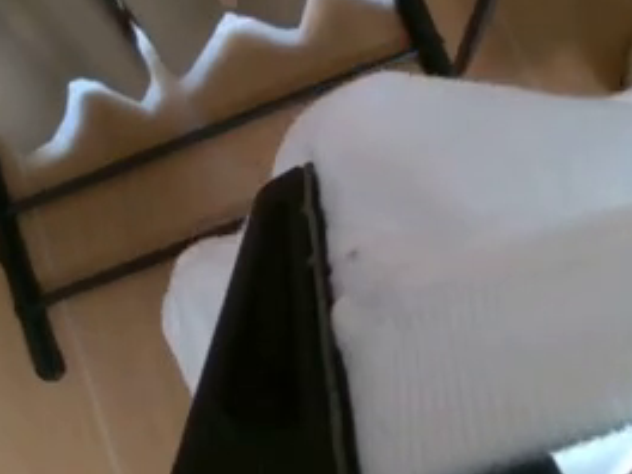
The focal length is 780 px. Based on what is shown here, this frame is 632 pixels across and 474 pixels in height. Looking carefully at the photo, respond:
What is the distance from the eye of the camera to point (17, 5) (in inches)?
40.58

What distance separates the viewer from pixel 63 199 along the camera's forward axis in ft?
4.277

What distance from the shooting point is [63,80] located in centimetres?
126.2

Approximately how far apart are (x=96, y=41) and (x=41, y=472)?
679 millimetres

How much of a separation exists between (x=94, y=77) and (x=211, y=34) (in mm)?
204

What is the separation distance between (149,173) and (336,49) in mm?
379

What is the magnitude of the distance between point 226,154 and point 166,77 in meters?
0.175

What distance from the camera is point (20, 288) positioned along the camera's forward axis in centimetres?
125.2

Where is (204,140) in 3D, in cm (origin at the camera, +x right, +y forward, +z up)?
(-18.8, 130.9, 16.3)

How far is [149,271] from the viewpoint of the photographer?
127.8 centimetres

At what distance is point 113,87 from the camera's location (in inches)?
48.87

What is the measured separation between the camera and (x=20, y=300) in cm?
124.7

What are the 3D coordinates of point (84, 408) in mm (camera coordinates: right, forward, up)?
(-372, 1245, -275)

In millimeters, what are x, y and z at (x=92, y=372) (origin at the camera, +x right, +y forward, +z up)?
(-363, 1254, -218)

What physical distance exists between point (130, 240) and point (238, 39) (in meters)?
0.390

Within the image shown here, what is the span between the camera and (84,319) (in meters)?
1.269

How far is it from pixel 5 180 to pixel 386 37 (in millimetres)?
693

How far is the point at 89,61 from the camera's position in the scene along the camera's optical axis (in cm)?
117.0
